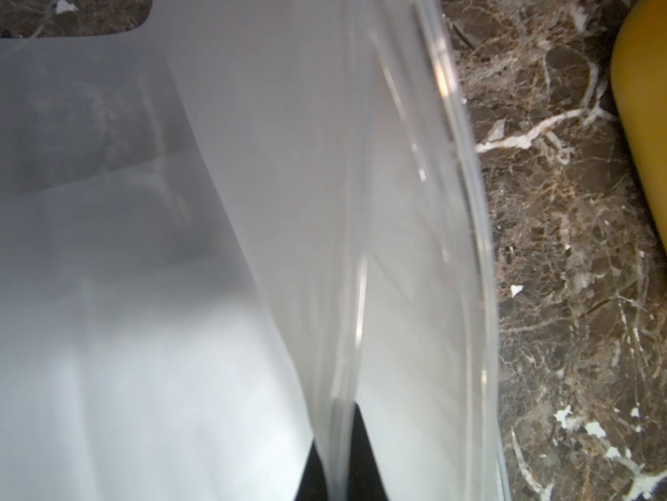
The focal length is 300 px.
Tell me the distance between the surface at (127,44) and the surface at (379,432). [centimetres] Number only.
23.0
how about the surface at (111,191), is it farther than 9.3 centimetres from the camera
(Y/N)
Y
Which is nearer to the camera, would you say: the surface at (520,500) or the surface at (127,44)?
surface at (127,44)
